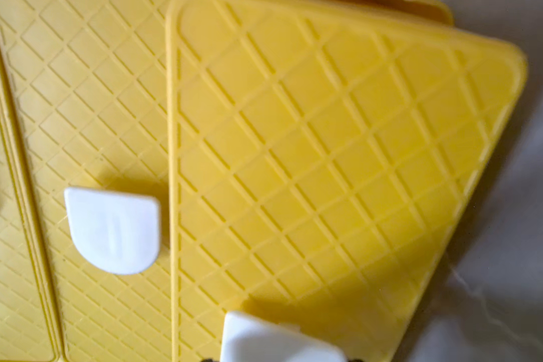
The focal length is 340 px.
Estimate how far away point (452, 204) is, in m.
0.081
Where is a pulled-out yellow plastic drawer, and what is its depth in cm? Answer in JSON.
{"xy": [339, 112], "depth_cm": 7.2}
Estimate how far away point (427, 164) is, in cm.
7.6
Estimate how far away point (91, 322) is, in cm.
18.0
